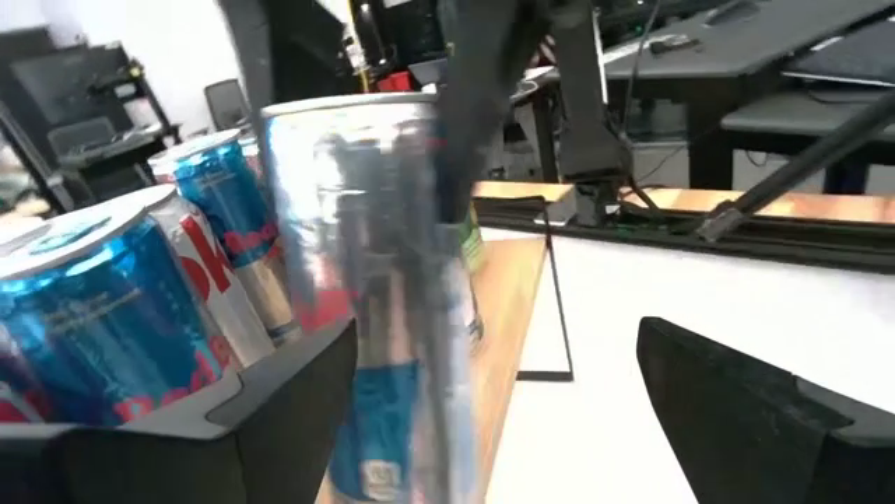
| the silver canned beverage @ <374, 258> L/R | left |
